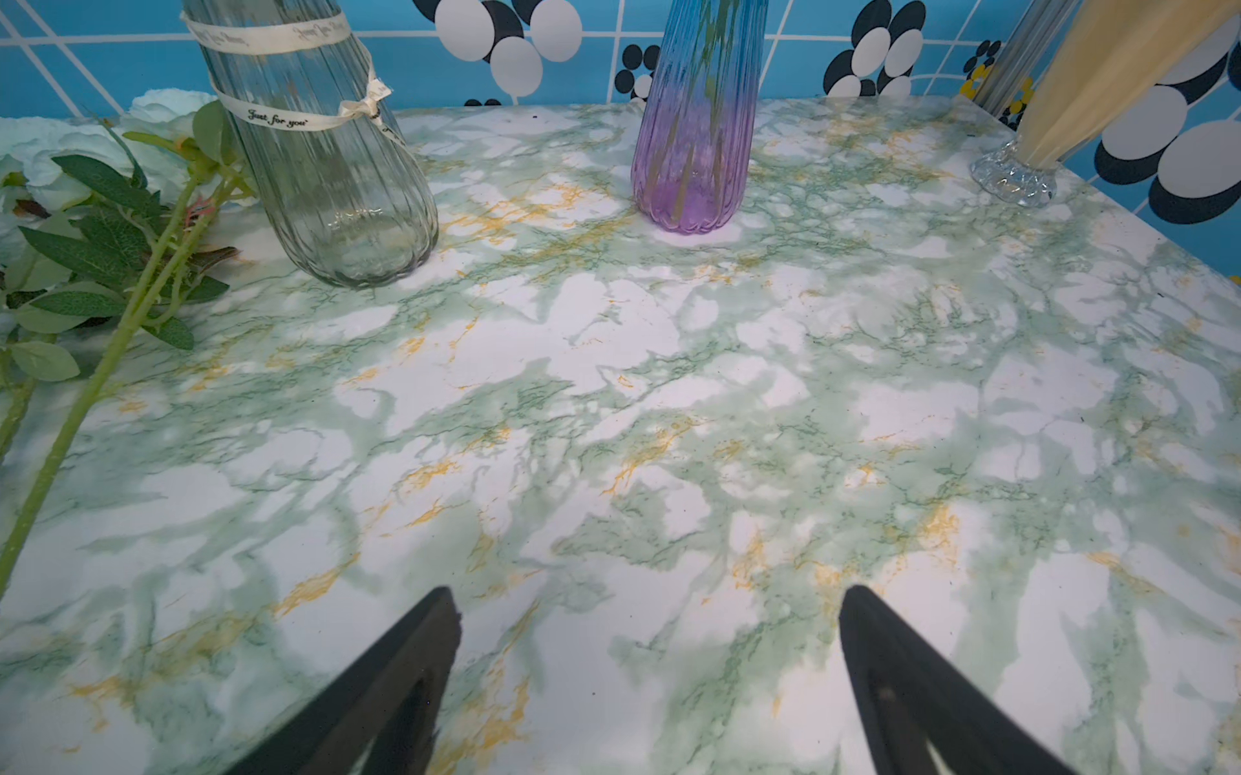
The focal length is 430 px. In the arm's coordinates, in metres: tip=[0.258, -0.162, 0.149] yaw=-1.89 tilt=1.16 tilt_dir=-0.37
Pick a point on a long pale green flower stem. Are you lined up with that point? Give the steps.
Long pale green flower stem: pixel (144, 297)
Spot straight below the gripper: (603, 681)
Error right in the picture ≈ -0.284 m
Error up in the picture ≈ 0.169 m
Picture right, in the arm's axes = (cos(yaw), sin(yaw)) = (cos(-1.89), sin(-1.89)) = (-0.314, -0.949)
Picture up, in the arm's axes = (-sin(yaw), cos(yaw)) = (0.949, -0.314)
Move = error right × picture right + error up × picture up = -0.284 × (-0.314, -0.949) + 0.169 × (0.949, -0.314) = (0.250, 0.216) m
Goal = tip + move = (0.258, -0.162) + (0.250, 0.216) = (0.508, 0.054) m
Distance to move = √(0.250² + 0.216²) = 0.330 m
Lined up (within 0.02 m)? 0.330 ≥ 0.02, so no
